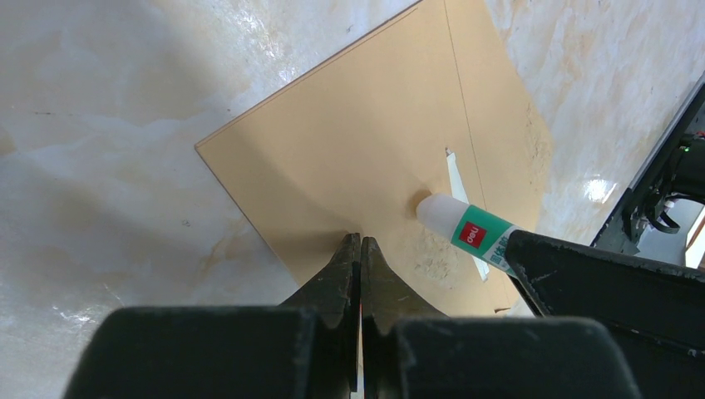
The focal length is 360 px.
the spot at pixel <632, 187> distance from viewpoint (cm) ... 37.2
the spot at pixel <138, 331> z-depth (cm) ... 3.2
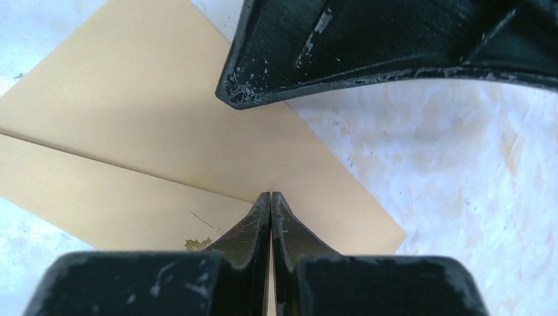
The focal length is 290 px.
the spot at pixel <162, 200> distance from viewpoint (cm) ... 13.5
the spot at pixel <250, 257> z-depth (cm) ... 6.7
